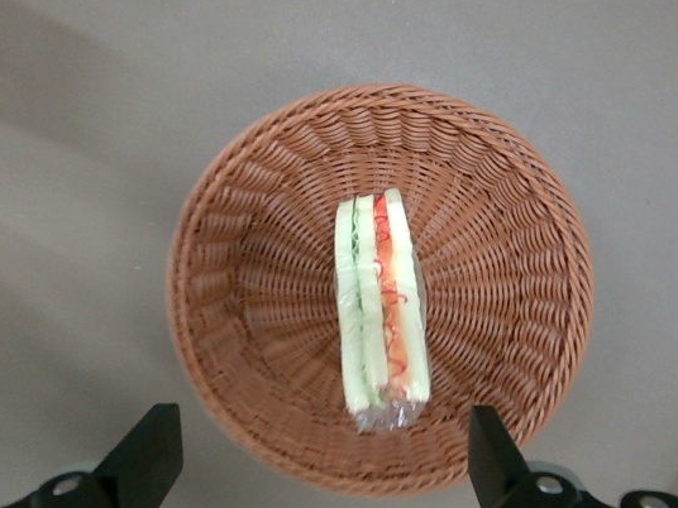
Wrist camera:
I need to know which is nearer the camera, the surface at (405,393) or the round reddish-brown wicker basket at pixel (512,217).
Answer: The surface at (405,393)
Any idea how far the cream triangular sandwich at pixel (382,312) is from the round reddish-brown wicker basket at pixel (512,217), in centimetres?
Answer: ~13.3 cm
The surface at (662,42) is how far from the camera, in centimetres?
Answer: ~34.0 cm
Is the cream triangular sandwich at pixel (382,312) nearer the camera than the surface at (454,455), or is it the reverse?
Answer: The cream triangular sandwich at pixel (382,312)
depth of the surface at (409,41) relative to the surface at (129,473), how much more
(in centimetres)
Answer: ~23.9 cm
